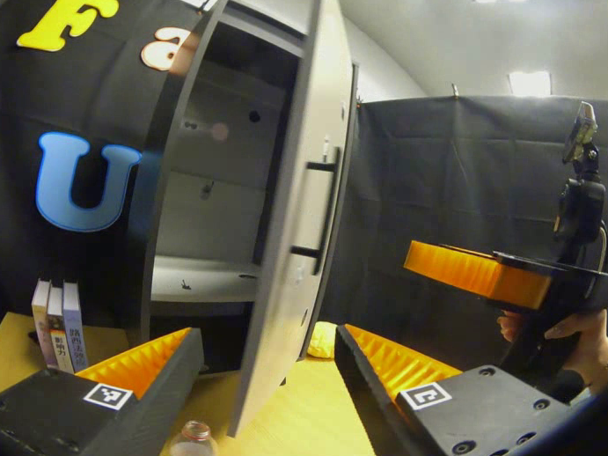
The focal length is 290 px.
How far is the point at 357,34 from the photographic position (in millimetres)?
1606

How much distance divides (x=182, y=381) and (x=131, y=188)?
76.0cm

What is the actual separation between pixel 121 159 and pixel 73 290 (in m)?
0.442

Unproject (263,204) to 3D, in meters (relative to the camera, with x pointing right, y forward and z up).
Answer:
(-0.118, 0.815, 0.077)

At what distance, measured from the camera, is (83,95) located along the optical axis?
0.526 meters

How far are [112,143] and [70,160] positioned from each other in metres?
0.138

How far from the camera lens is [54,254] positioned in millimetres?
554

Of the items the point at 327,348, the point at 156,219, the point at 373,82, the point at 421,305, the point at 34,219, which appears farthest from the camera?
the point at 373,82

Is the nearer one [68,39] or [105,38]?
[68,39]

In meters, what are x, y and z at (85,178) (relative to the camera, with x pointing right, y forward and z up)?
(-0.595, 0.592, 0.139)

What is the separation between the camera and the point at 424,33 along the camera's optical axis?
138.2 cm

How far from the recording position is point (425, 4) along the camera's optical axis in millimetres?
1074

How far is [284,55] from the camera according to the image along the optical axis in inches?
19.80

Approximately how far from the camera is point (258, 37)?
1.394 ft

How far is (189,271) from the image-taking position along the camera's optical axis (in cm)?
55.1

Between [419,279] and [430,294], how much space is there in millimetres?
99

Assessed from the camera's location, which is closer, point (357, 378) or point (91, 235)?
point (357, 378)
